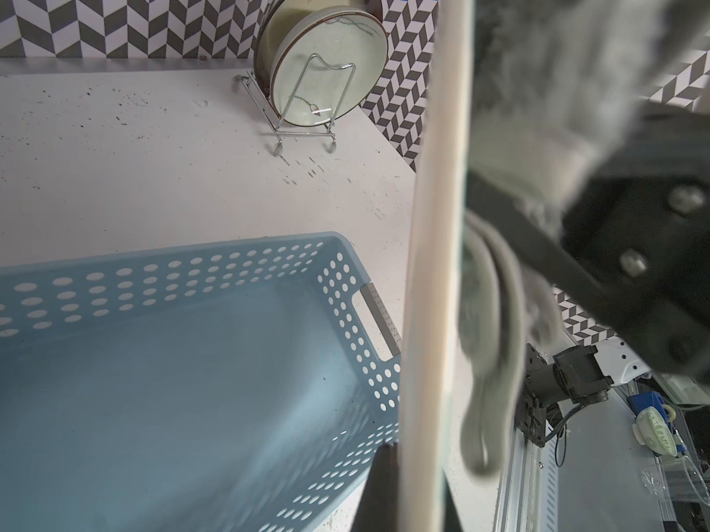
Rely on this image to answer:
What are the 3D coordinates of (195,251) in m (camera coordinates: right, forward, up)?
(-0.128, 0.255, 0.010)

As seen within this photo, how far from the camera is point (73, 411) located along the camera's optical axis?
0.23m

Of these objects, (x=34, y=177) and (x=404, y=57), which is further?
(x=404, y=57)

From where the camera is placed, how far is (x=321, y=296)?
0.38 metres

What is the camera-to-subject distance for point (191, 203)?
0.37 metres

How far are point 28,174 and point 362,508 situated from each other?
398 millimetres

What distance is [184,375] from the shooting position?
0.28 meters

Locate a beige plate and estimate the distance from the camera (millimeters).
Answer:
(321, 69), 404 millimeters

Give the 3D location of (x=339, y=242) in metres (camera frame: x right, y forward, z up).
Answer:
(-0.016, 0.343, 0.023)

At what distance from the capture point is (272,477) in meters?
0.27

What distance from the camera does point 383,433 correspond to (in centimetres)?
31.1

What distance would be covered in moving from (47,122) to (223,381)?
0.991ft

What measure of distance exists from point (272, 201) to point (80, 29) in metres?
0.24

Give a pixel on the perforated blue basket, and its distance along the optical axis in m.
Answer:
[164,369], 0.271 m

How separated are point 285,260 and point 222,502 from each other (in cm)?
21.3

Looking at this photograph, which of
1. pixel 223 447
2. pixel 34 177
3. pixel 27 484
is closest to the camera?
pixel 27 484

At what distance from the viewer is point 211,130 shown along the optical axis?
1.444ft

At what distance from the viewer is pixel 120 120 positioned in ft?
1.24

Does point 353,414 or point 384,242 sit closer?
point 353,414
